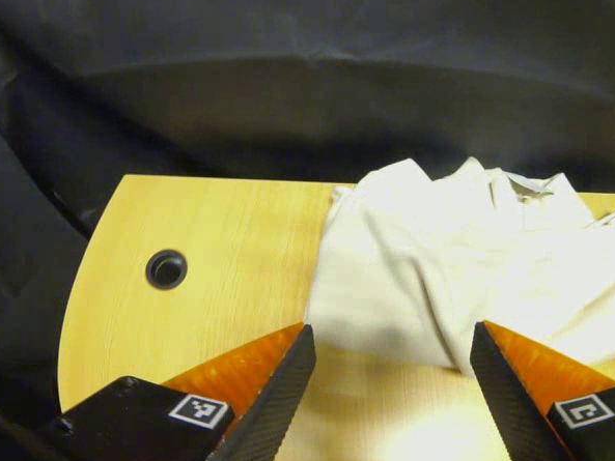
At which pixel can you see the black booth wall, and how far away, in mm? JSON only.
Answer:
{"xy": [402, 56], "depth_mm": 227}

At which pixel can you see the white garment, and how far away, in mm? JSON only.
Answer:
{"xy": [496, 274], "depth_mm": 232}

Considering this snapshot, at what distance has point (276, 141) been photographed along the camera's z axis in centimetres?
34.3

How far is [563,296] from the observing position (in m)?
0.219

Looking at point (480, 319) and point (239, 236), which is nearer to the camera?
point (480, 319)

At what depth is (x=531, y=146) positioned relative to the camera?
28.6 cm

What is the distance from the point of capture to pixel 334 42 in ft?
0.747

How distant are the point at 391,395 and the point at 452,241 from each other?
0.160 meters

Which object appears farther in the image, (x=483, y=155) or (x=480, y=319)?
(x=483, y=155)

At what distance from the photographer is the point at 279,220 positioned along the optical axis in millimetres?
341

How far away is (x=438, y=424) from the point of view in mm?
213

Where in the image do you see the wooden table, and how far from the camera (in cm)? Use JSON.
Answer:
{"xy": [226, 274], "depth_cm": 31.6}

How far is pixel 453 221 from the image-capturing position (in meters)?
0.297

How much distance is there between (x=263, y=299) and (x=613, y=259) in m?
0.353

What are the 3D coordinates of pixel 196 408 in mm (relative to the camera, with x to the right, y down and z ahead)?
(-36, 58, 80)

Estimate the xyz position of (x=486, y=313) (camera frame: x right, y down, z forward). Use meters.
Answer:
(0.129, 0.074, 0.214)

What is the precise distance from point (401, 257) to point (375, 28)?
207mm

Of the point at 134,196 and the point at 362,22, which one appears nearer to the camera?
the point at 362,22

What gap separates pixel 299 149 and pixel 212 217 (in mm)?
126

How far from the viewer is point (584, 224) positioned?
10.78 inches
